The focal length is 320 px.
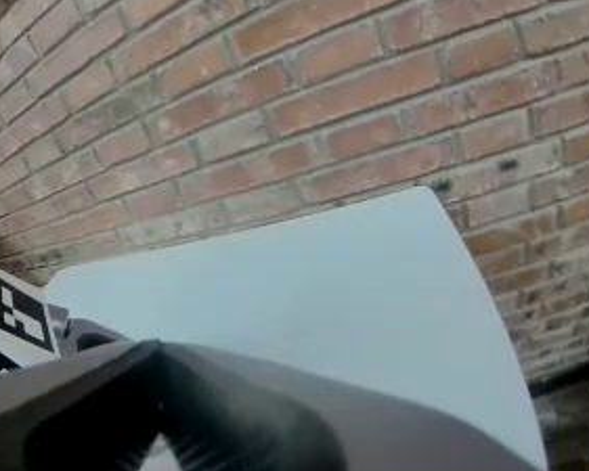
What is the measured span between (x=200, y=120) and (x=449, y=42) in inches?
13.74

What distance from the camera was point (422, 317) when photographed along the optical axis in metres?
0.310

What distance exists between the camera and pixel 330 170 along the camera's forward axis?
46.7 cm

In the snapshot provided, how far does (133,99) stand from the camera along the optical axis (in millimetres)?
400

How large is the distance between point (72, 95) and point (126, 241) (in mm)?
303

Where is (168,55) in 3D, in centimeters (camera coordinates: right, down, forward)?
(-15.9, -24.8, 36.4)

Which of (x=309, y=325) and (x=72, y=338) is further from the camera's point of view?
(x=309, y=325)

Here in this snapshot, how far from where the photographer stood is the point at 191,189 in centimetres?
49.1

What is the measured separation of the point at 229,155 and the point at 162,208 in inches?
6.39

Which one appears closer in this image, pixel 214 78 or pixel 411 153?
pixel 214 78

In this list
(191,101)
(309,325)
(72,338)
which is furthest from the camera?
(191,101)

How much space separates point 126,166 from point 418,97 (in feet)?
1.487

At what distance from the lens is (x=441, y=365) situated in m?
0.266

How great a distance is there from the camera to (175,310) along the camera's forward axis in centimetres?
42.8

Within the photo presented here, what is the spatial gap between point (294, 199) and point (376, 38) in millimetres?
252

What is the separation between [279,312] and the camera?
373mm

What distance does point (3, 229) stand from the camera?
56.9 centimetres

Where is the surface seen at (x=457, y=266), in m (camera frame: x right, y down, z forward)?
(0.170, 0.034, 0.339)

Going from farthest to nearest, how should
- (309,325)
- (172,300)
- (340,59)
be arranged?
(172,300), (340,59), (309,325)

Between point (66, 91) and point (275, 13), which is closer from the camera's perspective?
point (275, 13)

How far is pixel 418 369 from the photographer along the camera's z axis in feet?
0.889

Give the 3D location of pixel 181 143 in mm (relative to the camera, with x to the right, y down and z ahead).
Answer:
(-166, -140, 444)

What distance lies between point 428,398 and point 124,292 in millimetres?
467
